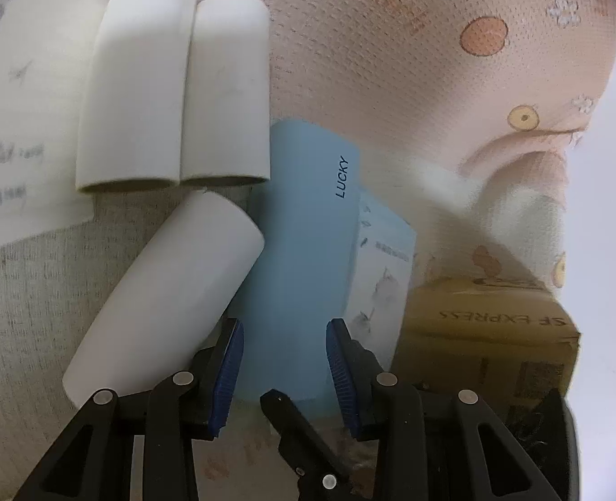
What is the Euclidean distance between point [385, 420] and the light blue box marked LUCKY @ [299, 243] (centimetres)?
9.5 cm
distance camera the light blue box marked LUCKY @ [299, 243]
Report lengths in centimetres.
14.1 cm
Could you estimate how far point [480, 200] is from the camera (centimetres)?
37.0 cm
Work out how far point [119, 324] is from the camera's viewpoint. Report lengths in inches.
3.0 in
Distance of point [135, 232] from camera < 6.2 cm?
no
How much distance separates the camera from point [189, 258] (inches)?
3.6 in
